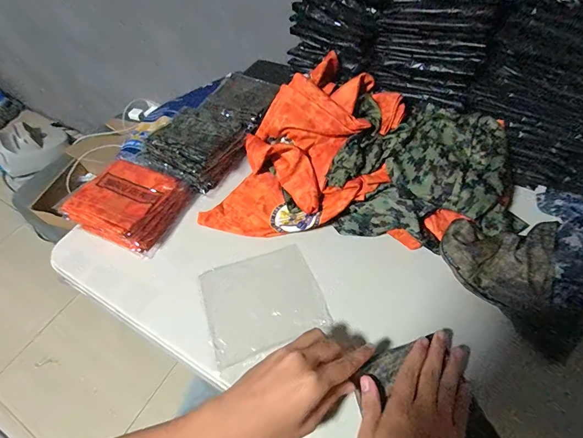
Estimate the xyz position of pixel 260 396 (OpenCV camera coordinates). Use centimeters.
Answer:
(-2.9, 16.4, 30.6)

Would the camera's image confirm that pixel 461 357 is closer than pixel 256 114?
Yes

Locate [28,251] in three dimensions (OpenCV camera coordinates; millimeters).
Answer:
(-1270, 155, 1595)

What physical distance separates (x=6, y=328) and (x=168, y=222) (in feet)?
5.245

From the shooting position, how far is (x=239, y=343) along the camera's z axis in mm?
403

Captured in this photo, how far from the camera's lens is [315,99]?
0.490m

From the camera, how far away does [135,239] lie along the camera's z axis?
460 millimetres

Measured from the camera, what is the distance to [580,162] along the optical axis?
0.445 metres

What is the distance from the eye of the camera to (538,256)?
40.8 centimetres

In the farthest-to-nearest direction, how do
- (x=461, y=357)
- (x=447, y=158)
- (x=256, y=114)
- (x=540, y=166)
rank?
(x=256, y=114)
(x=540, y=166)
(x=447, y=158)
(x=461, y=357)

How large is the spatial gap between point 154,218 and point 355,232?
29.1 centimetres

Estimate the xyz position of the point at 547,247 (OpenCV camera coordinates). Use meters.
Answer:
(0.320, 0.035, 0.413)

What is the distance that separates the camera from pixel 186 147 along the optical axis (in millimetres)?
518

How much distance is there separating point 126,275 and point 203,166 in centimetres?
19.6

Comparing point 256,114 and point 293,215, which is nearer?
point 293,215

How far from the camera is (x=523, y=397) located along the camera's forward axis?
37.6cm

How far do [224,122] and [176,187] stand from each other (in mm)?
152

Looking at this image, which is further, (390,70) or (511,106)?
(390,70)

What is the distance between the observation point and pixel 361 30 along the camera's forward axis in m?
0.482

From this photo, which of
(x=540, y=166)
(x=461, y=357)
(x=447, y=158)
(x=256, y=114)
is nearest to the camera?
(x=461, y=357)

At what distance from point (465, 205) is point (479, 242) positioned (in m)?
0.049

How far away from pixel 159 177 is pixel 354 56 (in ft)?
1.155

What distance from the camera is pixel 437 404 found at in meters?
0.338
